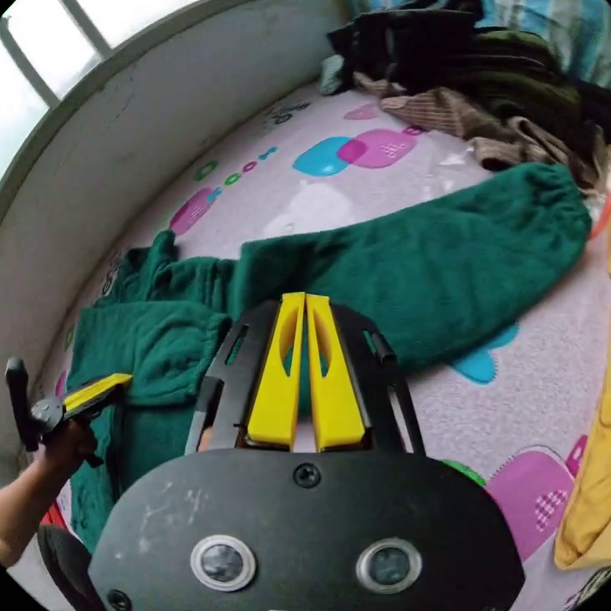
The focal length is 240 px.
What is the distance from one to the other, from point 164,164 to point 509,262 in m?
0.874

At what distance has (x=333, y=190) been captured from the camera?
342 mm

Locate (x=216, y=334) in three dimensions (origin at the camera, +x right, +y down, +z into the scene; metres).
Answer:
(-0.108, 0.036, 0.272)

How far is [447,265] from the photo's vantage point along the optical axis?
8.72 inches

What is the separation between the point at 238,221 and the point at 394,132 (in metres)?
0.344

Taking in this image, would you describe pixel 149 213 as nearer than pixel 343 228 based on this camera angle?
No

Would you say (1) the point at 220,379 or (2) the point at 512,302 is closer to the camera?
(1) the point at 220,379

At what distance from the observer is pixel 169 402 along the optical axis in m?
0.275

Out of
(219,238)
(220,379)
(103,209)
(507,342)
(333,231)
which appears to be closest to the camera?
(220,379)

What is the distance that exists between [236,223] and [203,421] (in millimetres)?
390

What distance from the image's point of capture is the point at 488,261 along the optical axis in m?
0.205

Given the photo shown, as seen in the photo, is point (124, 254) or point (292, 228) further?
point (124, 254)

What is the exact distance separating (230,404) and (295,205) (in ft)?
1.144

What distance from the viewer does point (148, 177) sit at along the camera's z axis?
579mm

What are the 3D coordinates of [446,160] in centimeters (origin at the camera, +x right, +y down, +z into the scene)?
(22.3, -22.3, 28.7)

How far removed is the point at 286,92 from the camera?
0.637 metres

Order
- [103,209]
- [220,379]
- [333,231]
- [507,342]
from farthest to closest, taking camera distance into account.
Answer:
1. [103,209]
2. [333,231]
3. [507,342]
4. [220,379]

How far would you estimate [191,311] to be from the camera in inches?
12.24

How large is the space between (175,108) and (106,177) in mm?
295

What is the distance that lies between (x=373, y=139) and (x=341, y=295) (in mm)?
336

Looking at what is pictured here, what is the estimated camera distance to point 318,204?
0.341 m

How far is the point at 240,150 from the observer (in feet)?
1.775

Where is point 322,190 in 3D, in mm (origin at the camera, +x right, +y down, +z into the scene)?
(27, -183, 350)
